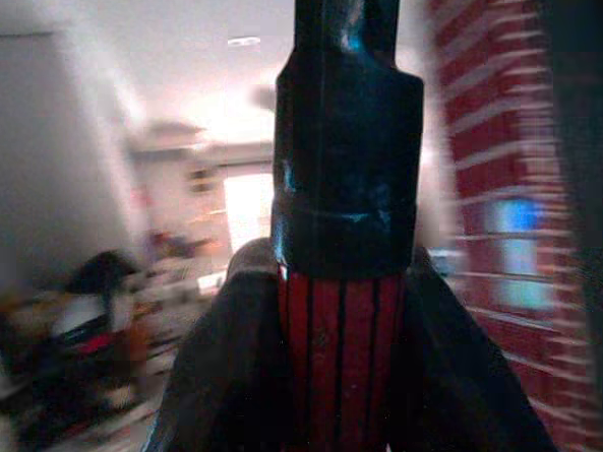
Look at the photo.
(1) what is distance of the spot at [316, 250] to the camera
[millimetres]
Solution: 59
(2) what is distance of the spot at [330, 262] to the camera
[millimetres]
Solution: 59
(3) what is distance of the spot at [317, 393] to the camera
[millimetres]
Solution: 64
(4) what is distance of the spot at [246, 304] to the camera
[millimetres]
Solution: 60
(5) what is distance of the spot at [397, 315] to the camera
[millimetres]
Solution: 62
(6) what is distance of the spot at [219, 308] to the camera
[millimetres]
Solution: 60
